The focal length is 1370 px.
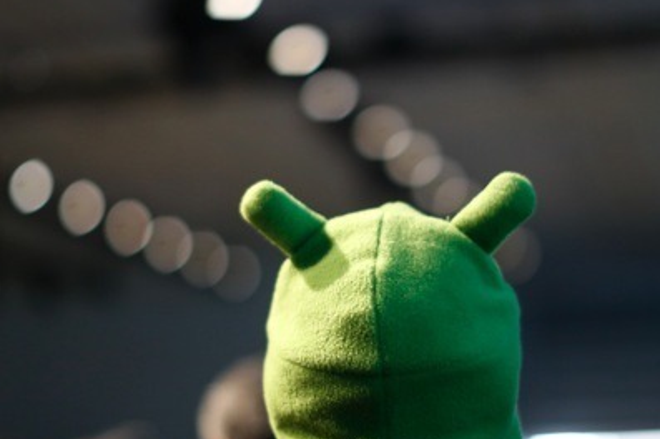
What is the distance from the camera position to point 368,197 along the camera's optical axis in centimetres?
1483

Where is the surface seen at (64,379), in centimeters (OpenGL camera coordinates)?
(-329, -199, -1706)

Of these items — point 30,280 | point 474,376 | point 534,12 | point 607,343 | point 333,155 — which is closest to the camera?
point 474,376

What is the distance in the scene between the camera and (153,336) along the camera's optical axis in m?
18.2

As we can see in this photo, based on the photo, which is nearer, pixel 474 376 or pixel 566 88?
pixel 474 376

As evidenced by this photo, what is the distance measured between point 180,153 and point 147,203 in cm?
193

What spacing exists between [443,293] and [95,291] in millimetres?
17221

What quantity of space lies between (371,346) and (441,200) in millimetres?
13840

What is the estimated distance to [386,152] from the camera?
43.4ft

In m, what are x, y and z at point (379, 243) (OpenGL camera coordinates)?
(0.05, -0.03, -1.46)

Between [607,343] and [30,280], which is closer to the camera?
[30,280]

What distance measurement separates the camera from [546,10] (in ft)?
33.3

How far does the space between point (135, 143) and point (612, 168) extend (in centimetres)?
498

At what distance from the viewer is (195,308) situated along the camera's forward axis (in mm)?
18524

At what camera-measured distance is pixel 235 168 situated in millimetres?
14214

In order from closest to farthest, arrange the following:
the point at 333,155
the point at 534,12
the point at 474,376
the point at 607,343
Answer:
the point at 474,376 → the point at 534,12 → the point at 333,155 → the point at 607,343

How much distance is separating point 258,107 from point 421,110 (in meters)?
1.44

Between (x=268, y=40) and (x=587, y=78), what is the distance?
2.80 m

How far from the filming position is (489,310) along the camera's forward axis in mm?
1475

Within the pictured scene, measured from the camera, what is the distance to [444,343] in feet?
4.66

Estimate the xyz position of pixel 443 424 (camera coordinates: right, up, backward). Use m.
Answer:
(0.12, -0.21, -1.42)

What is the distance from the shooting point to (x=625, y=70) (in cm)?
1117
